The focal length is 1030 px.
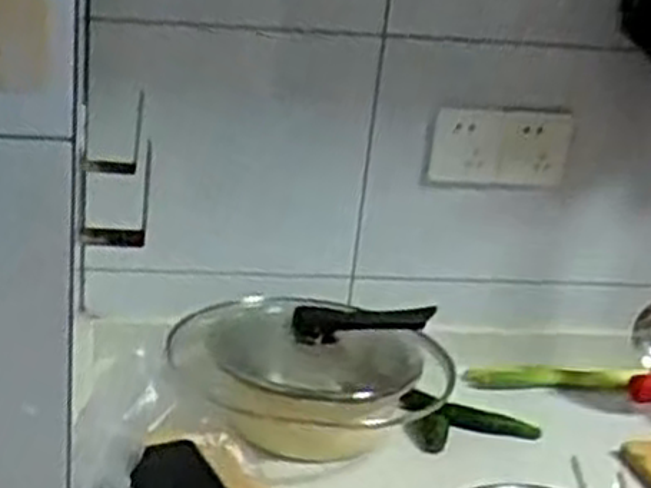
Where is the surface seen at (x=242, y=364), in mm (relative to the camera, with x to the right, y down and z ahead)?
(-88, 127, 1083)

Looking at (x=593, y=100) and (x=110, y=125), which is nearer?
(x=110, y=125)

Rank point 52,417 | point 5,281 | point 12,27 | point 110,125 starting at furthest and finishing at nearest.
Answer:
point 110,125 → point 52,417 → point 5,281 → point 12,27

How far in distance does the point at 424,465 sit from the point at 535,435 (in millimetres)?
184

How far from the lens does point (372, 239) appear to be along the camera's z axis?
128.8 centimetres

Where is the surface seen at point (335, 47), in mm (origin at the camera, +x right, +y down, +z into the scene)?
(10, -226, 1223)

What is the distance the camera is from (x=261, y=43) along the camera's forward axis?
3.990ft

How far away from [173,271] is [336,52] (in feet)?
1.050

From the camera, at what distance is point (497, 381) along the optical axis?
1302 mm

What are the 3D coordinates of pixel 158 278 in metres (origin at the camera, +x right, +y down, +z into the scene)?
(-0.202, 0.041, 1.233)

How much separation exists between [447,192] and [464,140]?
2.58 inches

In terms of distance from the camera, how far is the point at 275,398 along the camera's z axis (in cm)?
101.4

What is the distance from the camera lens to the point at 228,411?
1.013m

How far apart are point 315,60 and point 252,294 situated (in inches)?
11.48

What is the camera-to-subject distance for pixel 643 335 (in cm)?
125.7

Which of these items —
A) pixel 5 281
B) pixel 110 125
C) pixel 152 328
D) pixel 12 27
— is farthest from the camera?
pixel 152 328

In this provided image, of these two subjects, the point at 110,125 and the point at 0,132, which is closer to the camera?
the point at 0,132

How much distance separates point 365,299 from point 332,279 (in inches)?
2.43

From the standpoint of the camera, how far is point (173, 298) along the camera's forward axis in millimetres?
1258

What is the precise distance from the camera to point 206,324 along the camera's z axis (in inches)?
45.94

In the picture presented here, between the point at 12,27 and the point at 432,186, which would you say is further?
the point at 432,186

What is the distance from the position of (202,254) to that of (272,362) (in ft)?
0.635

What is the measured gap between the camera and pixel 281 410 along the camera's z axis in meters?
1.007
